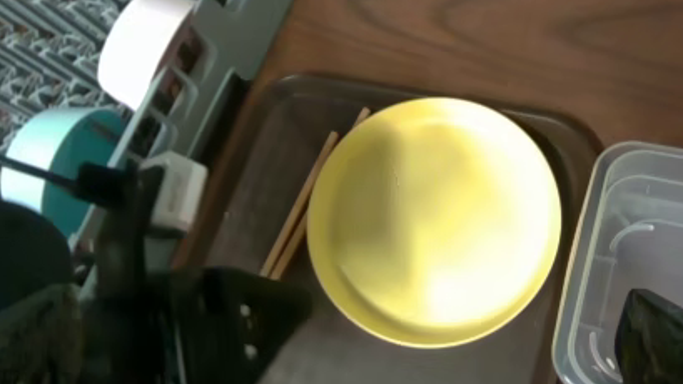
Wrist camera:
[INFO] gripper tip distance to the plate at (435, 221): 32 cm
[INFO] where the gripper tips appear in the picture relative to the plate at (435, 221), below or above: below
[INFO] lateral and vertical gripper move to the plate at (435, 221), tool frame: 7 cm to the right; 16 cm down
